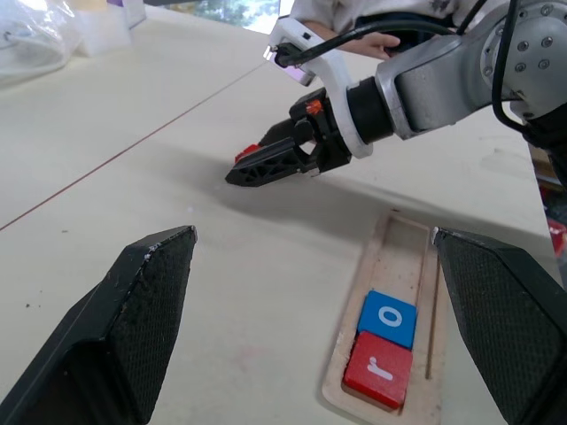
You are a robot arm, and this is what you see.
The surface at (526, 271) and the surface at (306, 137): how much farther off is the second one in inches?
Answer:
The front-to-back separation from the surface at (526, 271) back to the surface at (306, 137) is 7.8 inches.
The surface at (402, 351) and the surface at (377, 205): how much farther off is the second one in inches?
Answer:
The front-to-back separation from the surface at (402, 351) back to the surface at (377, 205) is 4.4 inches.
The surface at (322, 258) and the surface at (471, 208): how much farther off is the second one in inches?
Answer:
The front-to-back separation from the surface at (322, 258) back to the surface at (471, 208) is 2.8 inches.
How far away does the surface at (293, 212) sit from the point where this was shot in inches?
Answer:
Looking through the camera, the surface at (293, 212) is about 11.2 inches away.
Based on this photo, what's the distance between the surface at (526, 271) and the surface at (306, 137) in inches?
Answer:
The real-world distance between the surface at (526, 271) and the surface at (306, 137) is approximately 8.3 inches.
